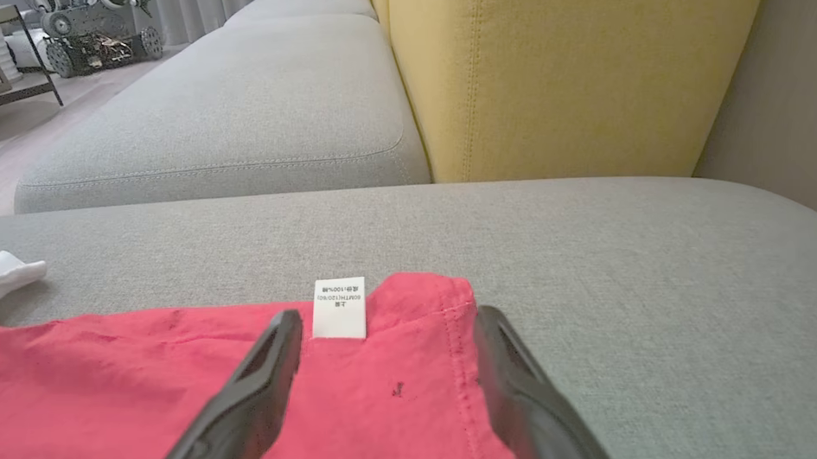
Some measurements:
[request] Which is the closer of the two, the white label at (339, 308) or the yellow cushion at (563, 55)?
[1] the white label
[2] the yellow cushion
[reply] 1
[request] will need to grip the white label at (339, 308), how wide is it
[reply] 2.6 cm
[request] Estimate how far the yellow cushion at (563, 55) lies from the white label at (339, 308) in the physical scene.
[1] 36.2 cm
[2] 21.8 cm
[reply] 1
